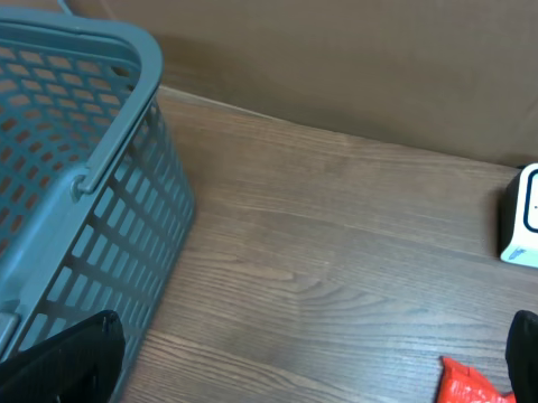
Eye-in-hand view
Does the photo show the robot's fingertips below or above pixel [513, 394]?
Above.
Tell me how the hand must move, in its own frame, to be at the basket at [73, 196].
Left: 17.6 cm / down: 4.2 cm / forward: 17.3 cm.
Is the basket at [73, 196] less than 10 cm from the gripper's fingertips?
No.
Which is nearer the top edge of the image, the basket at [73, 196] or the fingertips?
The basket at [73, 196].
